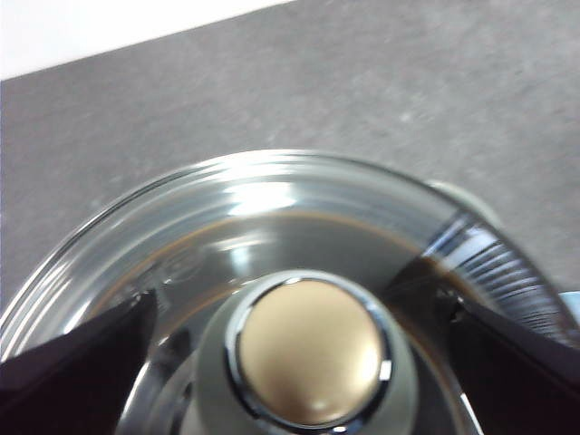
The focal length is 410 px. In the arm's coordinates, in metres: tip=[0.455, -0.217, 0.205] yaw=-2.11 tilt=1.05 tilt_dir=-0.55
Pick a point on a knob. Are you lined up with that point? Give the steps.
Knob: at (314, 350)
Spot straight below the gripper: (296, 301)
Gap right in the picture ≈ 0.004 m
Gap up in the picture ≈ -0.021 m
Picture right, in the arm's axes = (cos(yaw), sin(yaw)) = (cos(-2.11), sin(-2.11)) = (-0.513, -0.858)
Picture up, in the arm's axes = (-sin(yaw), cos(yaw)) = (0.858, -0.513)
Move = gap right · picture right + gap up · picture up = 0.004 · (-0.513, -0.858) + (-0.021) · (0.858, -0.513) = (-0.020, 0.007) m
Target = tip + move = (0.455, -0.217) + (-0.020, 0.007) = (0.435, -0.210) m
Distance to move = √((-0.020)² + 0.007²) = 0.021 m
Lined up (within 0.02 m)? 0.021 ≥ 0.02, so no
